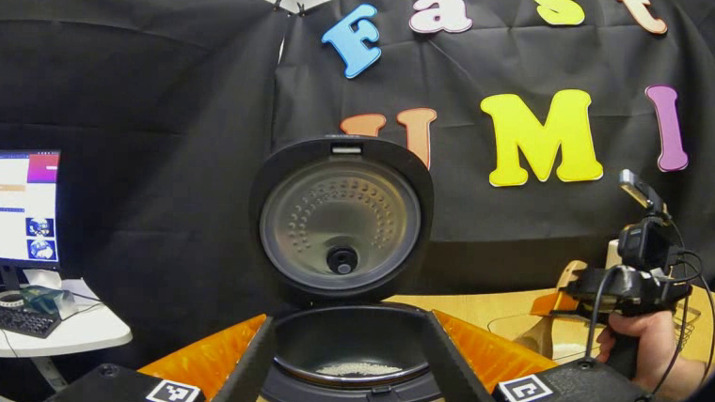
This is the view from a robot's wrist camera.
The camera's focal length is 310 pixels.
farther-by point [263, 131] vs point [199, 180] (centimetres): 19
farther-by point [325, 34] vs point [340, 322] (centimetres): 61
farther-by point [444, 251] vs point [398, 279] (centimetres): 42
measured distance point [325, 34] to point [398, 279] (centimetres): 104
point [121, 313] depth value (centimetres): 58
